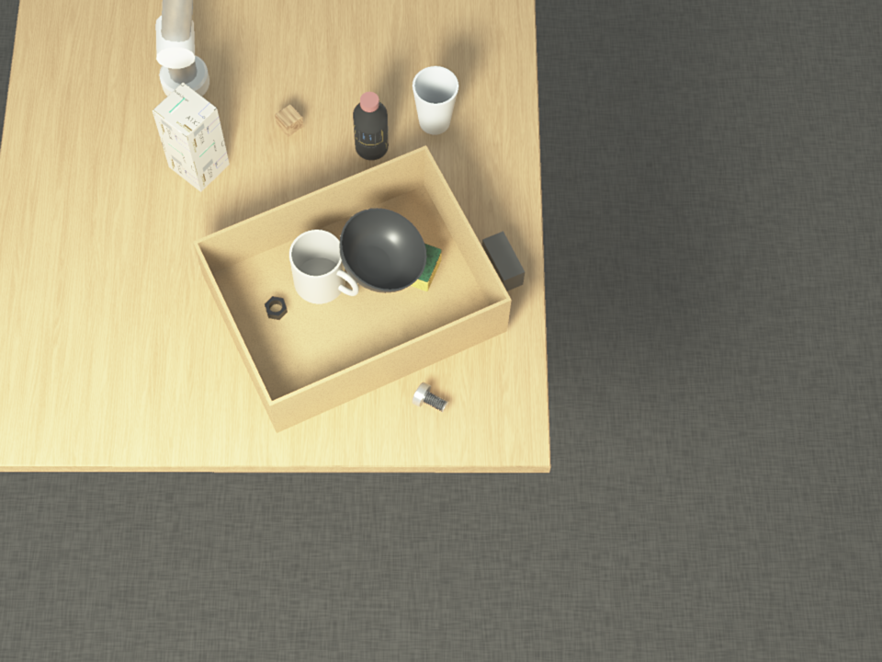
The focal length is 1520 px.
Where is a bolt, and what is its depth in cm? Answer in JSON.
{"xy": [428, 398], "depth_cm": 234.8}
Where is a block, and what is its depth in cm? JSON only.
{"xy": [503, 260], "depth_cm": 242.1}
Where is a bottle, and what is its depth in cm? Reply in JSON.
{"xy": [370, 127], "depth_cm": 244.9}
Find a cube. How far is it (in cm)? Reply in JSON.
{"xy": [288, 120], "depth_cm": 253.3}
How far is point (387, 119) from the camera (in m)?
2.47
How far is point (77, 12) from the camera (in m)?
2.65
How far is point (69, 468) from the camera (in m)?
2.33
